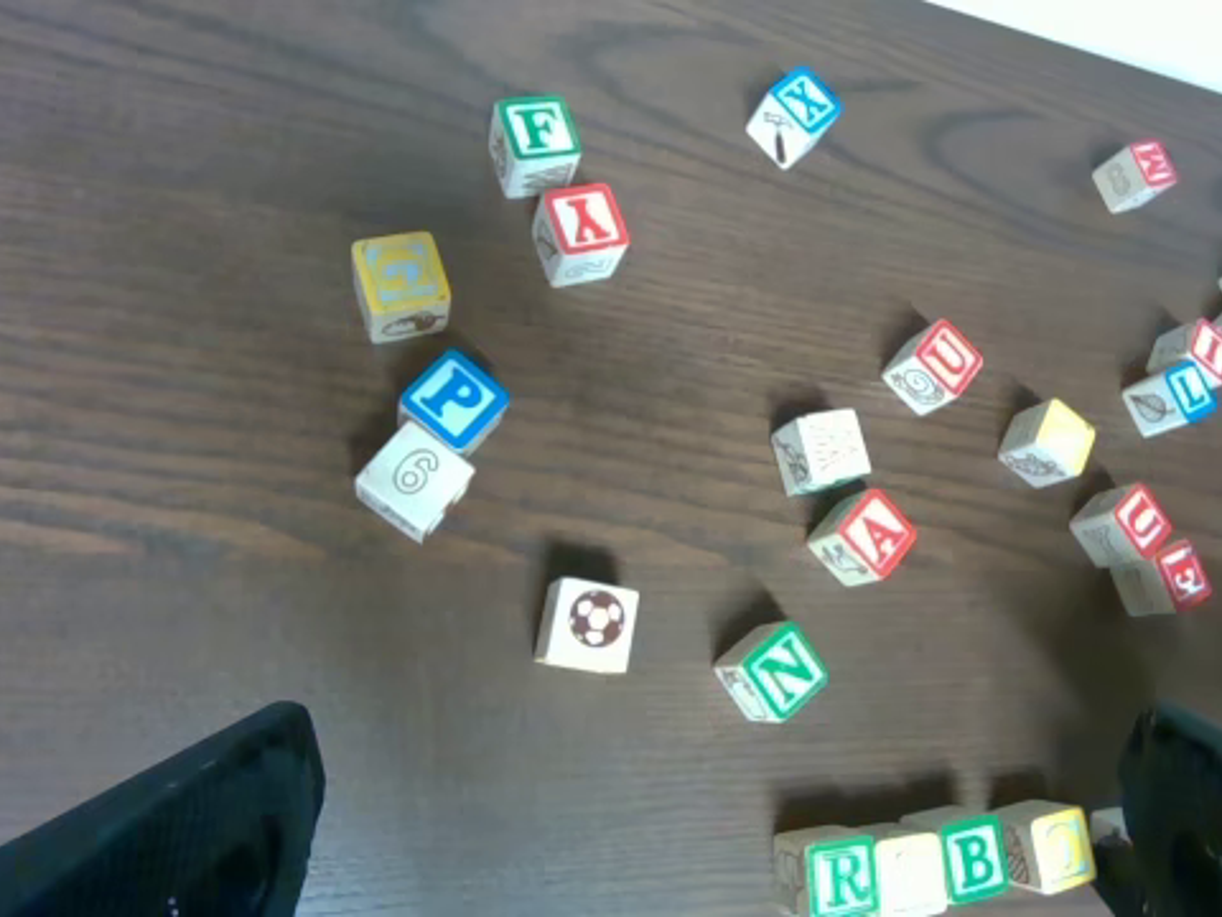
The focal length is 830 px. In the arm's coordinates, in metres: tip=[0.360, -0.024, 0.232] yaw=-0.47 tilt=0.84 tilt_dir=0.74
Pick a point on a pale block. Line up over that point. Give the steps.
Pale block: pixel (591, 610)
Where the gripper would land: (471, 734)
Error right in the image: about 0.035 m
Error up in the image: about 0.045 m
Image right, in the arm's axes = (cos(yaw), sin(yaw)) = (cos(-0.47), sin(-0.47)) = (0.892, -0.453)
Image up, in the arm's axes = (-sin(yaw), cos(yaw)) = (0.453, 0.892)
Move = error right * image right + error up * image up = 0.035 * (0.892, -0.453) + 0.045 * (0.453, 0.892) = (0.052, 0.024) m
Target = tip + move = (0.360, -0.024) + (0.052, 0.024) = (0.412, 0.000) m
Distance to move = sqrt(0.052^2 + 0.024^2) = 0.057 m
Lined up already (within 0.02 m)? 0.057 >= 0.02, so no
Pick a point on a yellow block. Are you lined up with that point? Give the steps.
Yellow block: pixel (398, 271)
Where the gripper would land: (471, 734)
Error right in the image: about -0.046 m
Error up in the image: about 0.166 m
Image right, in the arm's axes = (cos(yaw), sin(yaw)) = (cos(-0.47), sin(-0.47)) = (0.892, -0.453)
Image up, in the arm's axes = (-sin(yaw), cos(yaw)) = (0.453, 0.892)
Move = error right * image right + error up * image up = -0.046 * (0.892, -0.453) + 0.166 * (0.453, 0.892) = (0.034, 0.169) m
Target = tip + move = (0.360, -0.024) + (0.034, 0.169) = (0.394, 0.145) m
Distance to move = sqrt(0.034^2 + 0.169^2) = 0.172 m
Lined up (within 0.02 m)? 0.172 >= 0.02, so no
